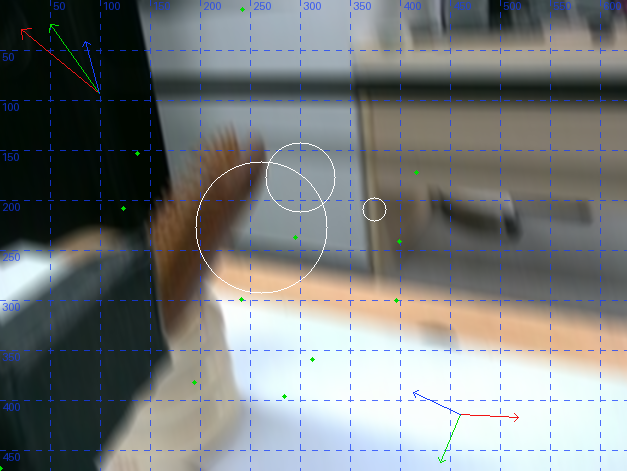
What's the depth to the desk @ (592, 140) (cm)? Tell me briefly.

125.7 centimeters or so.

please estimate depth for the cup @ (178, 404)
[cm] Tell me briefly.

Its depth is about 33.4 centimeters.

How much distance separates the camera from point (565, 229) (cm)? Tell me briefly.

About 193.3 centimeters from the camera.

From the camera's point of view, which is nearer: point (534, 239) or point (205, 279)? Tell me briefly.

The nearer one is point (205, 279).

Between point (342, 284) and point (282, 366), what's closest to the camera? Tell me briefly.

Point (282, 366) is nearer.

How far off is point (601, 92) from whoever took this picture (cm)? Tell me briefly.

I'd say 92.7 centimeters.

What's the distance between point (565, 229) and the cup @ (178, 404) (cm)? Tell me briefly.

roughly 192.0 centimeters

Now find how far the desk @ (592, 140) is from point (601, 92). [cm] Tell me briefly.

I get 36.9 centimeters.

